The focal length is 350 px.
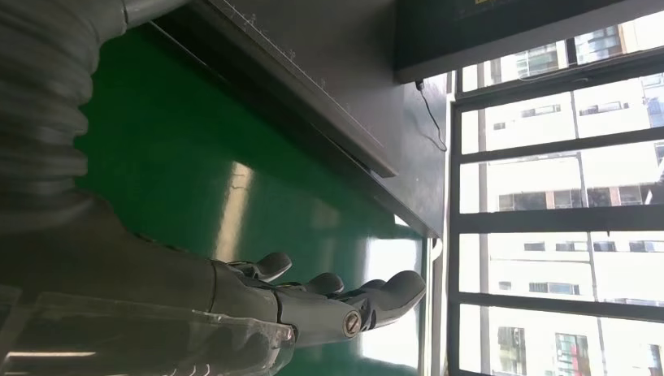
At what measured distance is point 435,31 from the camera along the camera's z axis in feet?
1.683

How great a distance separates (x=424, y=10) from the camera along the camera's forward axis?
1.749ft

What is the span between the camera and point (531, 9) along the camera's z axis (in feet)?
1.458

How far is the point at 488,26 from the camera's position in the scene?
0.471m

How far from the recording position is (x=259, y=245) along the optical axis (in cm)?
37.9

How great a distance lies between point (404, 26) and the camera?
545mm
